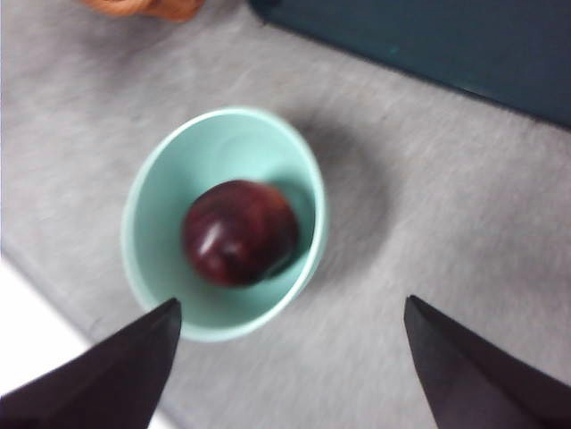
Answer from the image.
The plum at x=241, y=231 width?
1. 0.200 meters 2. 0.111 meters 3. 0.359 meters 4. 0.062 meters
4. 0.062 meters
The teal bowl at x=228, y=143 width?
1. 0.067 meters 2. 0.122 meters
2. 0.122 meters
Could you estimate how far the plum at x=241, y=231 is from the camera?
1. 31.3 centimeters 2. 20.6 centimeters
2. 20.6 centimeters
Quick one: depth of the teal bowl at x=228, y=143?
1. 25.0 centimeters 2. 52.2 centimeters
1. 25.0 centimeters
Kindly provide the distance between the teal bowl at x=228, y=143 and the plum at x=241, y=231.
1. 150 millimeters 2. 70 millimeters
2. 70 millimeters
